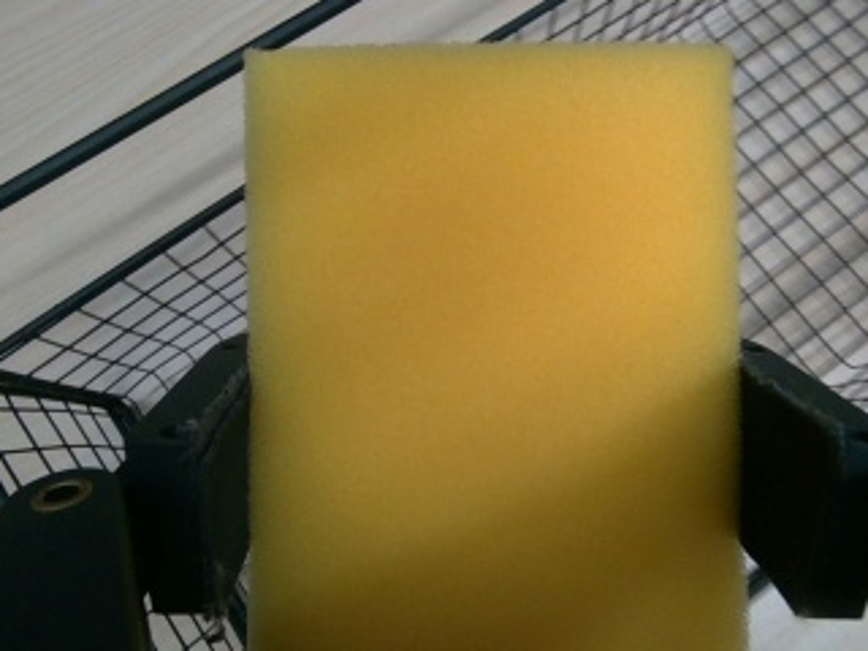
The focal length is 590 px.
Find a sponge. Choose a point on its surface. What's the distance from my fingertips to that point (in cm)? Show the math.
Where the fingertips would meet: pixel (481, 364), depth ≈ 11.4 cm
Sponge: pixel (486, 353), depth ≈ 7.3 cm
Ahead = object depth - fingertip depth = 7.3 - 11.4 = -4.1 cm
Right of the fingertips ≈ -0.3 cm
Down from the fingertips ≈ -0.4 cm
Total distance = sqrt(ahead^2 + right^2 + down^2) = sqrt((-4.1)^2 + (-0.3)^2 + (-0.4)^2) = 4.1 cm
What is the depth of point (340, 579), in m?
0.074
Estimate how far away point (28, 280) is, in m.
0.232
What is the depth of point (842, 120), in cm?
23.8
